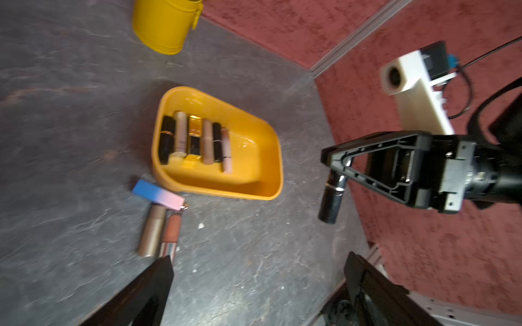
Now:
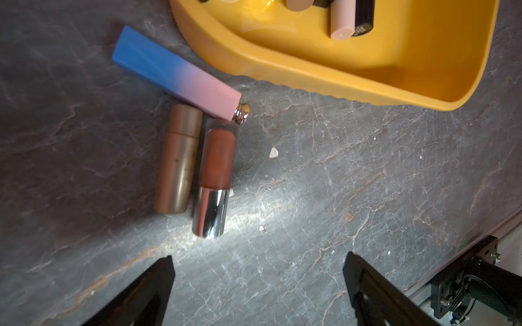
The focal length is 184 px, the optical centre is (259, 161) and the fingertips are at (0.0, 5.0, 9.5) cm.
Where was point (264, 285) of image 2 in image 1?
[197, 312]
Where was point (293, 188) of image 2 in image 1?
[212, 244]
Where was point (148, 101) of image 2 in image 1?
[140, 205]
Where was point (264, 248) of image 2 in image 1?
[196, 285]
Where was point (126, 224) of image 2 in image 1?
[118, 269]
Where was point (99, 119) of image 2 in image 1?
[116, 215]
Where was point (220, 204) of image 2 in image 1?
[172, 253]
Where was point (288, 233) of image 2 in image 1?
[211, 274]
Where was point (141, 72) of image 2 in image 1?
[142, 194]
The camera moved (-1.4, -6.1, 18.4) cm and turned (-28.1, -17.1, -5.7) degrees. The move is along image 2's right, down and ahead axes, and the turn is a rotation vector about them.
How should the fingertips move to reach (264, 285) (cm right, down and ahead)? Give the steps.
Same point in image 1: (197, 312)
Lens distortion: small
With the camera's turn undone = (197, 312) rotated by (28.1, 17.1, 5.7) degrees = (254, 191)
Disparity in y = 191 - 285 = -94 px
Pixels from centre = 191 - 161 = 30 px
Depth = (focal length × move down - pixels from centre × move ahead) / disparity = (184 × (-6.1) - 30 × 18.4) / (-94) = (-1122.4 - 552) / (-94) = -1674.4 / (-94) = 17.8 cm
Right of the camera ≈ 0.5 cm
Down from the camera ≈ 11.3 cm
From the fingertips = (right, down, depth) - fingertips = (0.5, 11.3, 17.8) - (0.0, 5.0, 9.5) = (0.5, 6.3, 8.3) cm
Would the fingertips close on that exact spot? no
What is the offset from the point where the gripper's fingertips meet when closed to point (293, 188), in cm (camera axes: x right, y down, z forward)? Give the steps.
Same point in image 1: (212, 244)
Lens distortion: small, but non-square pixels can throw off triangulation
Depth by eye ≈ 17.2 cm
Right of the camera ≈ 3.2 cm
Down from the camera ≈ 2.3 cm
From the fingertips = (right, down, depth) - fingertips = (3.2, 2.3, 17.2) - (0.0, 5.0, 9.5) = (3.2, -2.7, 7.7) cm
Would the fingertips close on that exact spot? no
